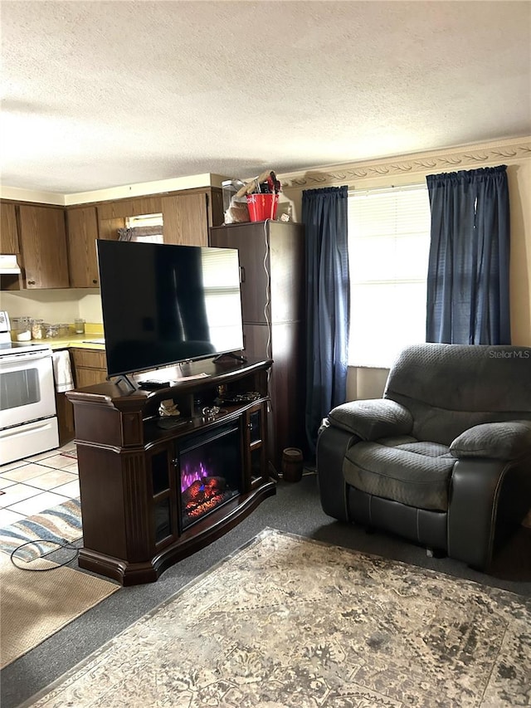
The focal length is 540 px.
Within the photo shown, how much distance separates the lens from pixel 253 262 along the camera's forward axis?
3922mm

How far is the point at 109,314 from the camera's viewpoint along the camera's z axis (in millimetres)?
2637

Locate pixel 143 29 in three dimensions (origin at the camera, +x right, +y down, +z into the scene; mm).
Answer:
(-412, -1100, 1846)

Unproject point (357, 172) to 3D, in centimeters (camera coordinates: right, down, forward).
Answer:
(69, -137, 409)

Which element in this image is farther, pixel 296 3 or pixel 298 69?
pixel 298 69

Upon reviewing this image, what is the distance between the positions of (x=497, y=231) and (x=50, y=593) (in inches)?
131

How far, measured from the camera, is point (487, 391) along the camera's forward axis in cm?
332

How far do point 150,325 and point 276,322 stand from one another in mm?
1298

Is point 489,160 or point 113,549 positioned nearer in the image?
point 113,549

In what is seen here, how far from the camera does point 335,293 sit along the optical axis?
164 inches

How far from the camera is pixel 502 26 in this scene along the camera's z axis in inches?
75.1

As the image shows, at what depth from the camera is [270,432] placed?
12.9 ft

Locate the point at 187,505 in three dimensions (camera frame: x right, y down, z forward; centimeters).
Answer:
(-45, 86, 310)

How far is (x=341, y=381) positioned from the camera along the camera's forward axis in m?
4.19

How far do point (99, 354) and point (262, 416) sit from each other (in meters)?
1.94

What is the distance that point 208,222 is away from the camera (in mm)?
4363

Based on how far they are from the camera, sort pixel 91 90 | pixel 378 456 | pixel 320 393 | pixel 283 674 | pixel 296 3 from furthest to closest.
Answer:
pixel 320 393 → pixel 378 456 → pixel 91 90 → pixel 283 674 → pixel 296 3

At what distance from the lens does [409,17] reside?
1814mm

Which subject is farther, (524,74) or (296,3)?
(524,74)

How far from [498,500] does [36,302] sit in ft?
14.9

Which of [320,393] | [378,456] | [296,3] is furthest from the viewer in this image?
[320,393]

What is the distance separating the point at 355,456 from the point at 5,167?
325 cm

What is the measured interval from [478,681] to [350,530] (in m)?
1.26
